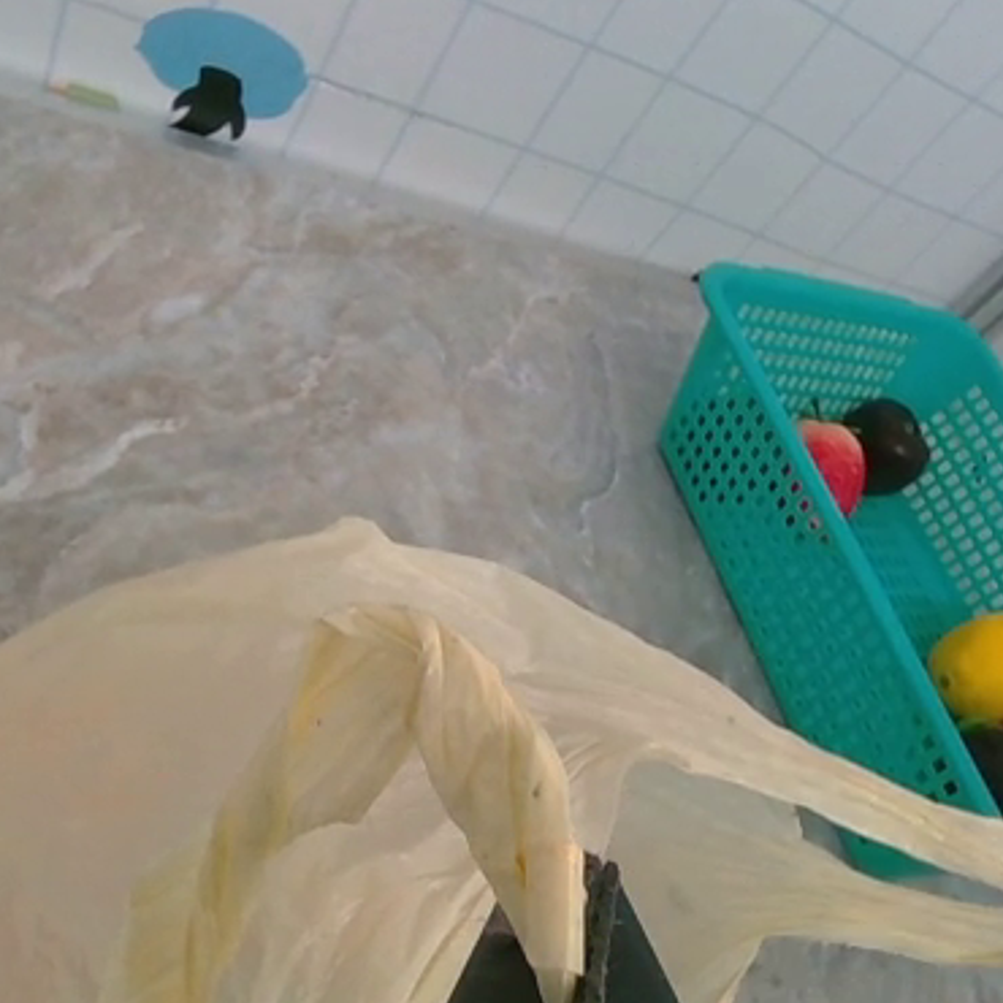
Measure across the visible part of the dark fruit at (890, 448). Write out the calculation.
Physical size ≈ 6.0 cm
Edge pixels: (875, 399), (903, 487)
Size in pixels = sqrt((903 - 875)^2 + (487 - 399)^2) = 92 px
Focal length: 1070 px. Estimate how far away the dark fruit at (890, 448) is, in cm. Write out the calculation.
Distance from the camera = focal length * physical size / size in pixels = 1070 * 6.0 / 92 = 69.8 cm
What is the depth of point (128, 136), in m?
0.553
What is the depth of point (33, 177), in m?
0.503
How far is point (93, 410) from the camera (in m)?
0.448
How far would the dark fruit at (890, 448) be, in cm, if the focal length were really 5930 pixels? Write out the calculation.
Distance from the camera = focal length * physical size / size in pixels = 5930 * 6.0 / 92 = 386.7 cm
